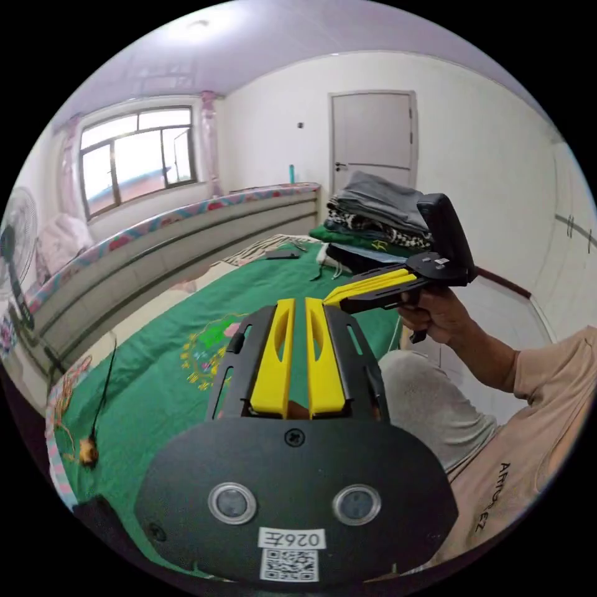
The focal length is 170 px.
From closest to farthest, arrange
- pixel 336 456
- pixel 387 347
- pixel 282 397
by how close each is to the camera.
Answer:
1. pixel 336 456
2. pixel 282 397
3. pixel 387 347

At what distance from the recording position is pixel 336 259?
0.798 m

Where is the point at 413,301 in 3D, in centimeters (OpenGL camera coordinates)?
(11.5, 0.4, -15.8)

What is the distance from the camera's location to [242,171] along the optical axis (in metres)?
2.803

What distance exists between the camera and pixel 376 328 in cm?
50.3

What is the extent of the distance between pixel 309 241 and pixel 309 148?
2.111 meters

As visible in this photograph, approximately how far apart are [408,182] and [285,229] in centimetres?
173.8

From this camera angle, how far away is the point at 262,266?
33.23 inches

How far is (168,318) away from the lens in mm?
548

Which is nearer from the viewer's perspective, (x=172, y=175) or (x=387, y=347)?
(x=387, y=347)

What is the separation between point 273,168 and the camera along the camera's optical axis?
2.483 metres

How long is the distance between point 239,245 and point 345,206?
1.302m

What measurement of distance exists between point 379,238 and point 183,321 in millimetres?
779

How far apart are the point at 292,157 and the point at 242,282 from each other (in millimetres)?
2699

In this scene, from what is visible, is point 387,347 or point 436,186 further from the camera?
point 436,186

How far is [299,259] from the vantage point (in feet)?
2.990

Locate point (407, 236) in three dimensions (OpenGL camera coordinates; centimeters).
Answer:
(37.9, 24.5, -52.9)

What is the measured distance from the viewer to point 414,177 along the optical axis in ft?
5.168

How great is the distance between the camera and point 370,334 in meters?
0.485

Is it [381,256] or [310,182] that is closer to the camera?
[381,256]

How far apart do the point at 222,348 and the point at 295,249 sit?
0.734 meters

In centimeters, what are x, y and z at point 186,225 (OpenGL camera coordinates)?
(-87.0, 60.4, -108.9)

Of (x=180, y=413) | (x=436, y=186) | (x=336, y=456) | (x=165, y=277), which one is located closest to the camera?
(x=336, y=456)
